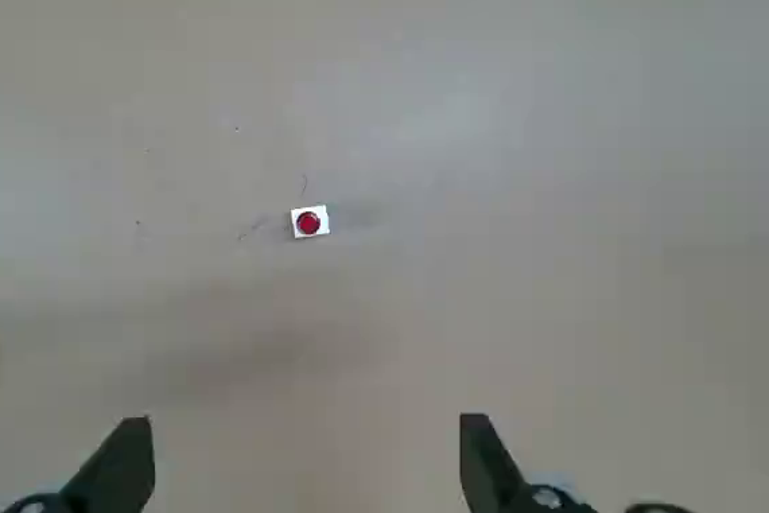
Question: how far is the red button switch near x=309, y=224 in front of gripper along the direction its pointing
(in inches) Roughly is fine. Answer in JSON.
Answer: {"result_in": 14}

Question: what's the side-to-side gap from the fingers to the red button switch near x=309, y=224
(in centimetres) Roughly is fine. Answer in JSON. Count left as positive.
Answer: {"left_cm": 2}

